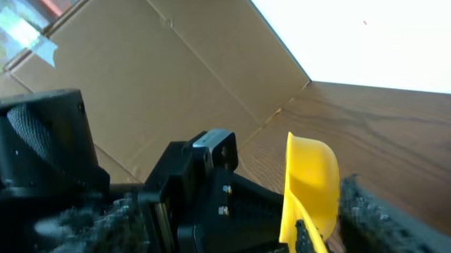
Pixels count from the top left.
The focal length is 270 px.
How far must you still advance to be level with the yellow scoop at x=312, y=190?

3.4 cm

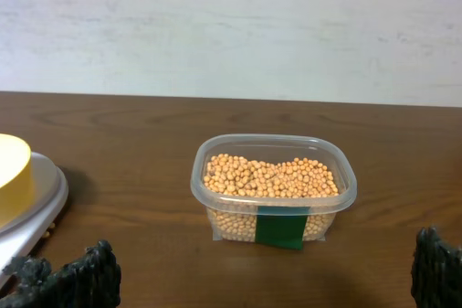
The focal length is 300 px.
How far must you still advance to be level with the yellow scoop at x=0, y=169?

18.1 cm

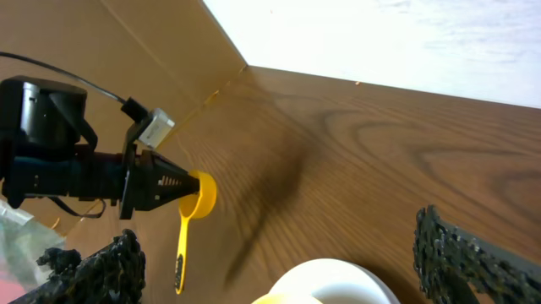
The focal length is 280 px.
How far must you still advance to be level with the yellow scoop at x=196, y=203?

22.3 cm

